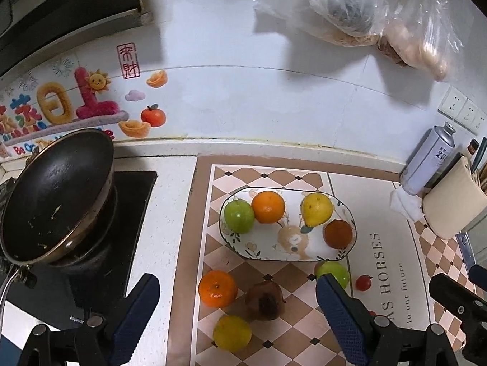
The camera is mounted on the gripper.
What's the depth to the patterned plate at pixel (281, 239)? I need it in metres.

Estimated at 0.413 metres.

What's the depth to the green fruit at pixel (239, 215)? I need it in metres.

Estimated at 0.383 metres.

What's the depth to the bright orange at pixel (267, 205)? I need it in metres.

Estimated at 0.397 metres.

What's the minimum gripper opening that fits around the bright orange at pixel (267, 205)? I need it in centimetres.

roughly 5.9 centimetres

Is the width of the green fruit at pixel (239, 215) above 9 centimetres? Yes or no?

no

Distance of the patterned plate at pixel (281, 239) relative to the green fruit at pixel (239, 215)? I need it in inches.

It comes to 3.9 inches.

